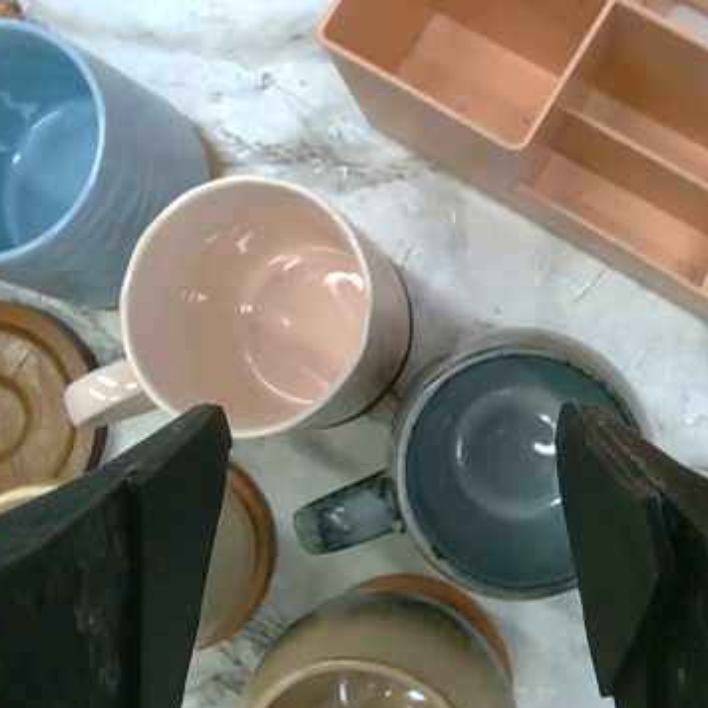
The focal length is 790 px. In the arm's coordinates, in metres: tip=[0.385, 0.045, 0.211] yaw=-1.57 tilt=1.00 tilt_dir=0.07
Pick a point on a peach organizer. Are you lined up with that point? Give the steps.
Peach organizer: at (466, 10)
Where the gripper would land if lowered straight down: (442, 415)
Gap right in the picture ≈ 0.009 m
Gap up in the picture ≈ 0.173 m
Picture right, in the arm's axes = (cos(yaw), sin(yaw)) = (cos(-1.57), sin(-1.57)) = (0.001, -1.000)
Picture up, in the arm's axes = (-sin(yaw), cos(yaw)) = (1.000, 0.001)
Move = gap right × picture right + gap up × picture up = 0.009 × (0.001, -1.000) + 0.173 × (1.000, 0.001) = (0.173, -0.009) m
Target = tip + move = (0.385, 0.045) + (0.173, -0.009) = (0.558, 0.036) m
Distance to move = √(0.173² + (-0.009)²) = 0.173 m
Lined up (within 0.02 m)? 0.173 ≥ 0.02, so no
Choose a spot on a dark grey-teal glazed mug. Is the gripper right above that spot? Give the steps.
Dark grey-teal glazed mug: at (466, 482)
Where the gripper would land if lowered straight down: (442, 415)
Gap right in the picture ≈ 0.005 m
Gap up in the picture ≈ -0.027 m
Picture right, in the arm's axes = (cos(yaw), sin(yaw)) = (cos(-1.57), sin(-1.57)) = (0.001, -1.000)
Picture up, in the arm's axes = (-sin(yaw), cos(yaw)) = (1.000, 0.001)
Move = gap right × picture right + gap up × picture up = 0.005 × (0.001, -1.000) + (-0.027) × (1.000, 0.001) = (-0.027, -0.005) m
Target = tip + move = (0.385, 0.045) + (-0.027, -0.005) = (0.358, 0.040) m
Distance to move = √((-0.027)² + (-0.005)²) = 0.027 m
Lined up (within 0.02 m)? 0.027 ≥ 0.02, so no
